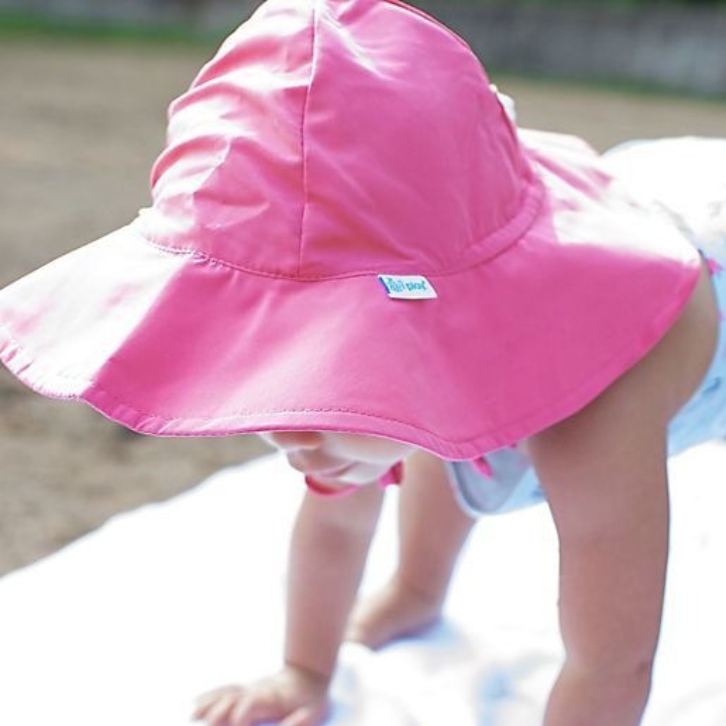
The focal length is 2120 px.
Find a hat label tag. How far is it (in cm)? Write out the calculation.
Pixel: (406, 286)
Edges: (379, 281), (437, 295)
Size in the image = √((437 − 379)² + (295 − 281)²) = 60 px
Real size ≈ 2.7 cm
Distance = focal length × real size / size in the image = 2120 × 2.7 / 60 = 95.4 cm
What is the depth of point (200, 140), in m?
0.988
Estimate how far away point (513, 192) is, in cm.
102.0
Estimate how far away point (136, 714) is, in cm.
121.0
